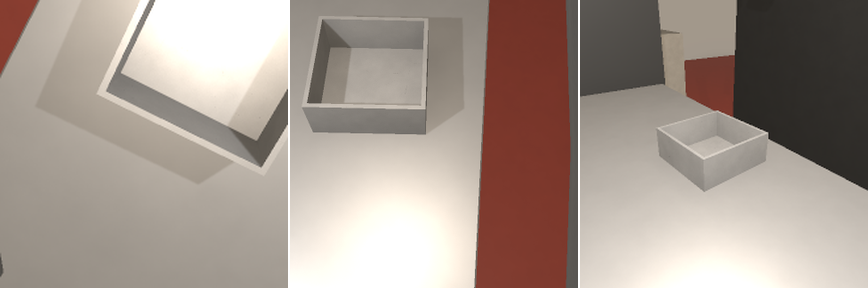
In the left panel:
### Please compute the straight-line distance between the bin @ (226, 48) and the spot at pixel (184, 0). Tell me briefly.
Close to 5.4 cm.

### From the camera, how far is the spot at pixel (35, 12)? Answer in a sentence.
It's about 42.0 cm away.

### How far into the scene is the bin @ (226, 48), counting from the camera? Answer in a sentence.
It's roughly 40.2 cm from the lens.

### The spot at pixel (184, 0) closer than the spot at pixel (4, 147)?
Yes.

### Can you tell how far the spot at pixel (157, 198) is from the camera? Answer in a sentence.
Its depth is about 47.2 cm.

### Which one's further back, the spot at pixel (42, 271) or the spot at pixel (20, 41)? Answer in a sentence.
The spot at pixel (42, 271) is the farther one.

### I'd like the distance from the camera to the spot at pixel (187, 133). Tell me briefly.
37.7 cm or so.

### Report the point-to-point distance between the spot at pixel (42, 271) and the spot at pixel (187, 133). Tell me briefly.
~24.0 cm

